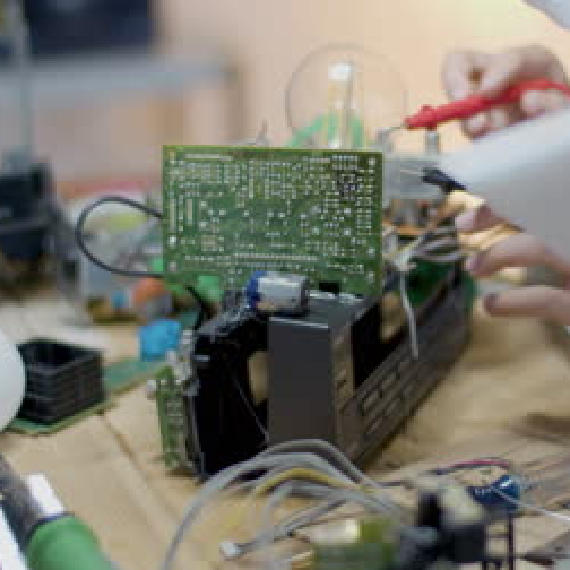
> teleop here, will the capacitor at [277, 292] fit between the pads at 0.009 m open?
No
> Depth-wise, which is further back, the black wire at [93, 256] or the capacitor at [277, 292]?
The black wire
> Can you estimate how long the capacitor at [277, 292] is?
0.032 m
